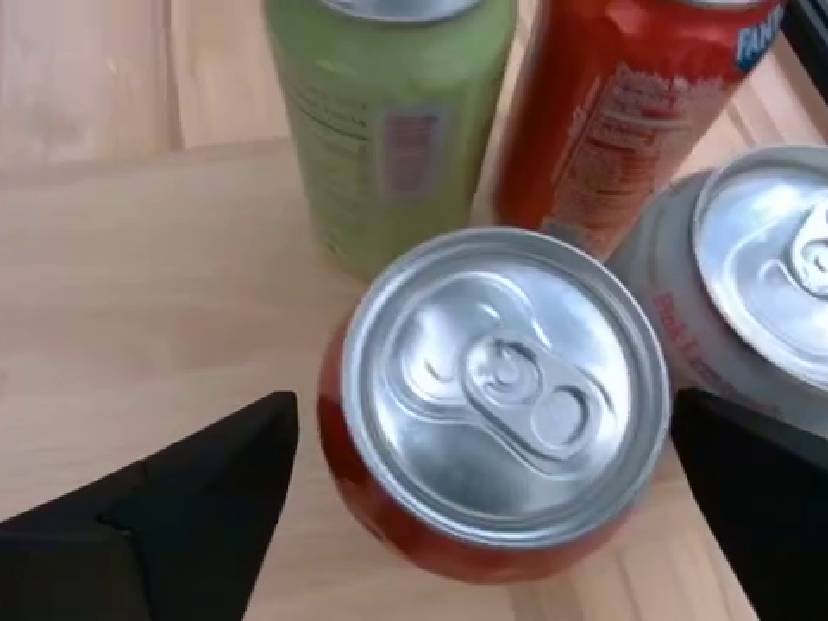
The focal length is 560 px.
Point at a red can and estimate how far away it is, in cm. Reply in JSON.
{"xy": [640, 62], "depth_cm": 14.6}
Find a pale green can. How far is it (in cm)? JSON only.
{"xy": [392, 62], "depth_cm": 13.1}
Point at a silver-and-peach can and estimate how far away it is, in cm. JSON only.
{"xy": [790, 266], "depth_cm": 11.0}
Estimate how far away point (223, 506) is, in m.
0.077
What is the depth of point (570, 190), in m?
0.199
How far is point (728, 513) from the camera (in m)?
0.089
